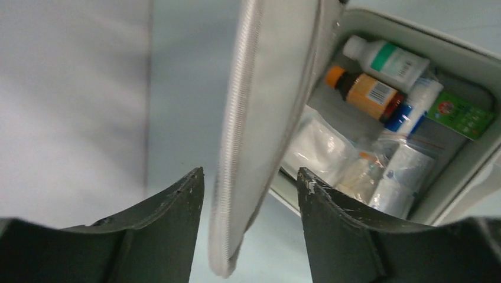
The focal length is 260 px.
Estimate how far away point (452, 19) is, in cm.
32.5
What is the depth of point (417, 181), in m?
0.320
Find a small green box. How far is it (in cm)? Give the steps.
Pixel: (465, 118)
Endpoints: (453, 129), (467, 101)
Size in pixels = sqrt((467 - 453)^2 + (129 - 101)^2) = 31 px
Actual size: about 3.6 cm
Distance = focal length * actual size / size in pixels = 260 * 3.6 / 31 = 30.2 cm
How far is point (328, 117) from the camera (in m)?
0.389
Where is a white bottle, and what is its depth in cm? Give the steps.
Pixel: (389, 63)
Endpoints: (347, 41), (418, 77)
Size in pixels = sqrt((418 - 347)^2 + (77 - 41)^2) = 80 px
Actual size: about 10.2 cm
Distance = focal length * actual size / size in pixels = 260 * 10.2 / 80 = 33.1 cm
